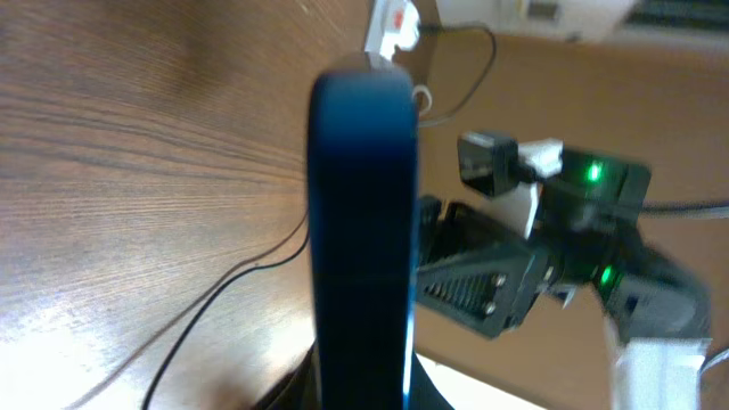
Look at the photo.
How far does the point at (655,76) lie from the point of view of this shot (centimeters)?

79.7 cm

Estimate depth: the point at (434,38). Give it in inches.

35.2 in

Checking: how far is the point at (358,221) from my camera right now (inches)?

2.0 in

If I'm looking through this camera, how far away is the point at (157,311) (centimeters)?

27.5 cm

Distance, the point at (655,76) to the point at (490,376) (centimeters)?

77.5 cm

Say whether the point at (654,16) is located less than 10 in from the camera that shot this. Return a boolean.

False

